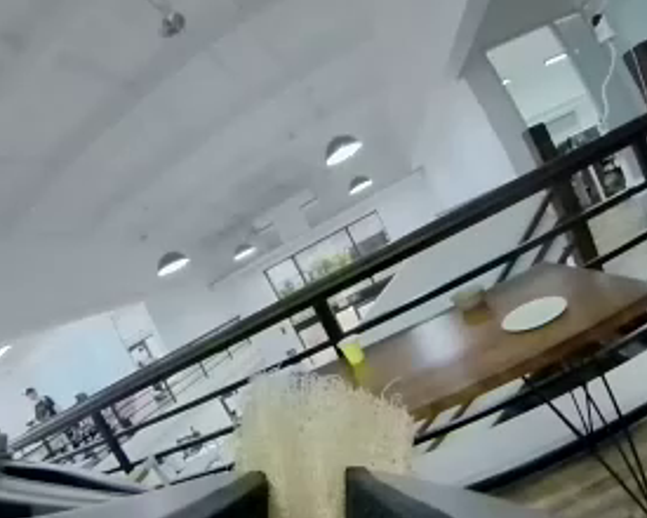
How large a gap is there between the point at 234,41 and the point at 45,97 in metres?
2.08

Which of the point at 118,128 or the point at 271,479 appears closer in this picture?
the point at 271,479

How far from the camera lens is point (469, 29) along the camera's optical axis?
8.575 feet

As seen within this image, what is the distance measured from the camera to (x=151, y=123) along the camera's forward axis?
13.850 feet

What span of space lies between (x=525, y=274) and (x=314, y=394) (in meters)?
1.26

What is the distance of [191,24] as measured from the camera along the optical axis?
10.276 feet

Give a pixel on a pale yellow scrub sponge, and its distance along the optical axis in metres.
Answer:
(307, 424), 0.107 metres

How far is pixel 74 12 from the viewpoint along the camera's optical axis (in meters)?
2.19

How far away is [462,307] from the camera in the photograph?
110.1 centimetres

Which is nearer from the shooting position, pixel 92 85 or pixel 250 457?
pixel 250 457

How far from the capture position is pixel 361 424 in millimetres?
112

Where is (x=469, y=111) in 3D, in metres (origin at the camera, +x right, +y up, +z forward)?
(1.693, 1.721, 3.887)

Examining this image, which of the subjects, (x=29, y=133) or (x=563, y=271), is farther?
(x=29, y=133)

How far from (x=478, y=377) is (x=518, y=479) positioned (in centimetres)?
101.6

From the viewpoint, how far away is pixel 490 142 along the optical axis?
3.80 metres

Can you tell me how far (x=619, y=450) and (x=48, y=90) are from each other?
187.03 inches

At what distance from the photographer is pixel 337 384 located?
4.58 inches

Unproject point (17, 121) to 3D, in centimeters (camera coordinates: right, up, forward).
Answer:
(-298.3, 142.9, 274.5)
